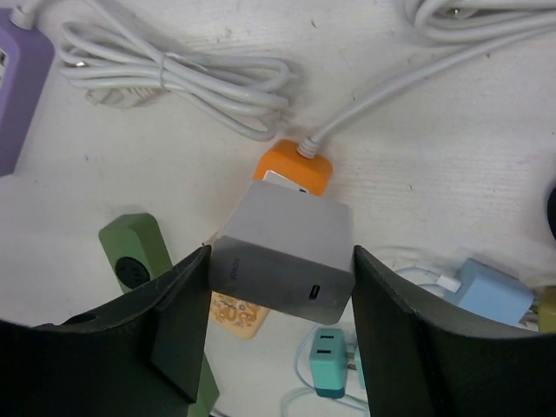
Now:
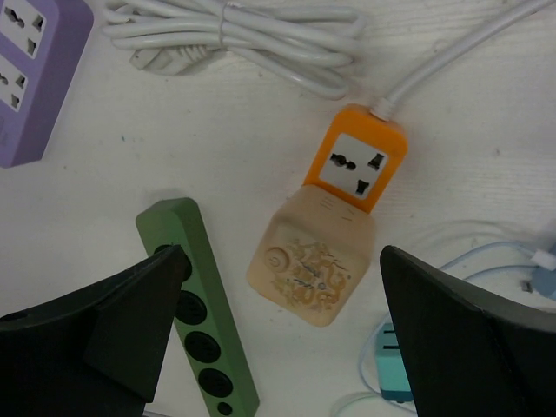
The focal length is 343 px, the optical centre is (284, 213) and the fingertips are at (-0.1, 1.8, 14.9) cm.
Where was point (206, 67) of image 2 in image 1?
[156, 101]
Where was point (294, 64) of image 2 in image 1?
[228, 111]
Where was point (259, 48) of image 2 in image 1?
[196, 94]
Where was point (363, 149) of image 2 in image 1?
[288, 184]
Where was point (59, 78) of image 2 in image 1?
[25, 104]
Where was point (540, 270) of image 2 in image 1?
[448, 291]
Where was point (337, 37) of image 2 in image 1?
[260, 94]
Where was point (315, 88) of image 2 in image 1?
[244, 133]
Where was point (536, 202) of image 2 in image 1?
[445, 232]
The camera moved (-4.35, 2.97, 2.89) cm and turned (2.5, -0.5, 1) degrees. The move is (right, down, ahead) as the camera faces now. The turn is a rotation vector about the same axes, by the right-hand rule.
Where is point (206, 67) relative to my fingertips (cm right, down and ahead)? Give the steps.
Match in image 1: (156, 101)
Lens distortion: small
Without the rotation = (156, 101) rotated by (-2.5, 0.5, -1) degrees = (159, 120)
Parallax in y = 120 - 67 = 53 px
Pixels from centre = 120 - 213 = -93 px
Depth = (focal length * move down - pixels from centre * move ahead) / parallax = (343 * 2.97 - (-93) * 2.89) / 53 = (1018.71 - (-268.77)) / 53 = 1287.48 / 53 = 24.3 cm
Right of the camera ≈ -5.6 cm
Down from the camera ≈ -10.5 cm
From the fingertips = (right, down, depth) - fingertips = (-5.6, -10.5, 24.3) - (-0.1, 1.8, 14.9) = (-5.5, -12.3, 9.4) cm
If I closed now, would that point be between the fingertips? no
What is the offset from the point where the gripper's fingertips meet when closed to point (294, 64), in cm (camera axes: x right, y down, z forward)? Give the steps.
Match in image 1: (228, 111)
Lens distortion: small
Without the rotation = (228, 111) rotated by (-2.5, 0.5, -1) degrees = (230, 128)
Parallax in x = 230 - 294 = -64 px
Pixels from centre = 230 - 284 = -54 px
Depth = (focal length * move right - pixels from centre * move ahead) / parallax = (343 * (-4.35) - (-54) * 2.89) / (-64) = (-1492.05 - (-156.06)) / (-64) = -1335.99 / (-64) = 20.9 cm
Right of the camera = (x - centre x) * depth / focal length = (294 - 284) * 20.9 / 343 = 0.6 cm
Down from the camera = (y - centre y) * depth / focal length = (64 - 213) * 20.9 / 343 = -9.1 cm
From the fingertips = (right, down, depth) - fingertips = (0.6, -9.1, 20.9) - (-0.1, 1.8, 14.9) = (0.7, -10.9, 6.0) cm
If I closed now, would that point be between the fingertips? no
